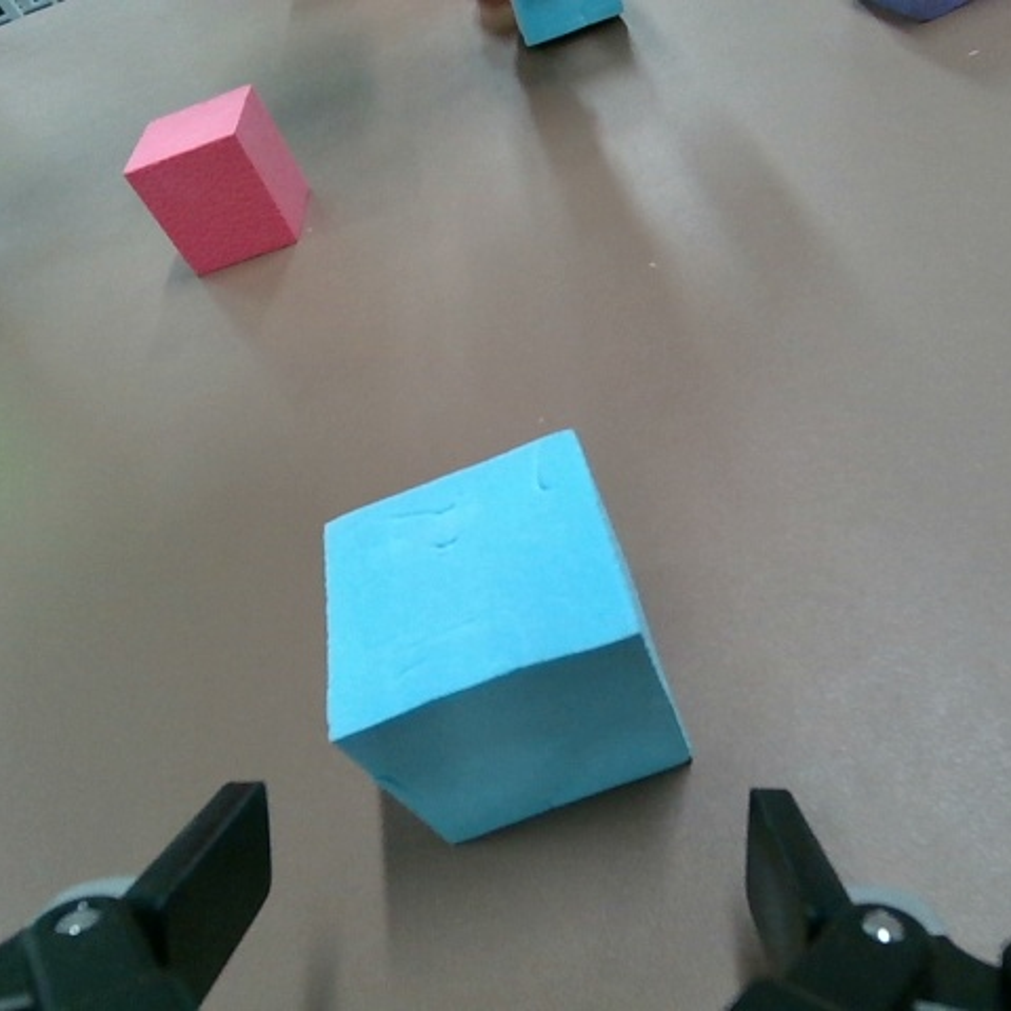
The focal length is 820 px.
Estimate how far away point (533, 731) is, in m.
0.169
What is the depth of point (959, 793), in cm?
17.2
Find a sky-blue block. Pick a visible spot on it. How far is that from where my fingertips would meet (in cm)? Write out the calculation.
Where the fingertips would meet: at (516, 805), depth ≈ 16.4 cm
Sky-blue block: at (502, 694), depth ≈ 15.7 cm
Forward = object depth - fingertip depth = 15.7 - 16.4 = -0.7 cm
Right of the fingertips ≈ -0.2 cm
Down from the fingertips ≈ -2.4 cm
Distance = √(forward² + right² + down²) = √((-0.7)² + (-0.2)² + (-2.4)²) = 2.5 cm
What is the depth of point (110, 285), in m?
0.455
